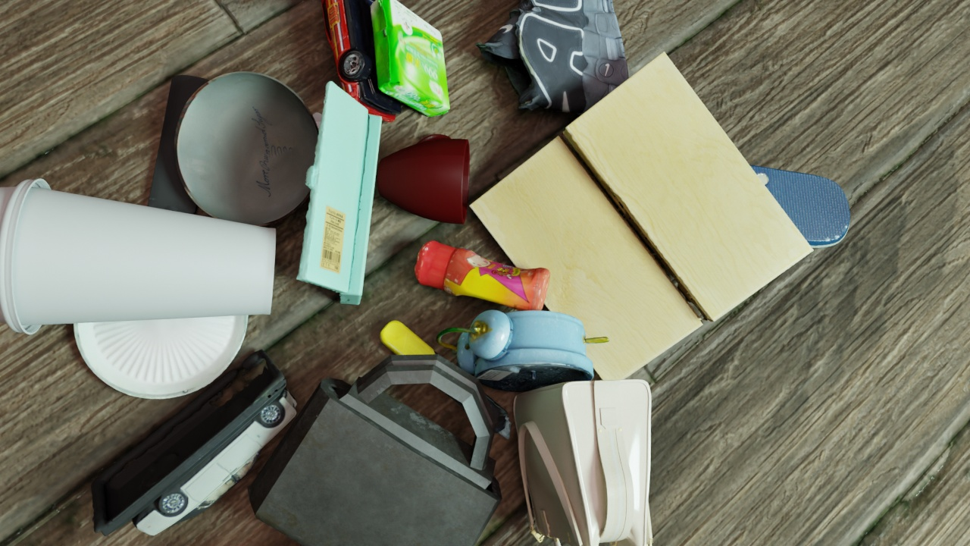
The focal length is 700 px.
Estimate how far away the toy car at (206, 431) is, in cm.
63.7
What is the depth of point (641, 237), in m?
0.690
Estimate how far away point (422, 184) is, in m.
0.680
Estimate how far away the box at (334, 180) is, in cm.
66.9
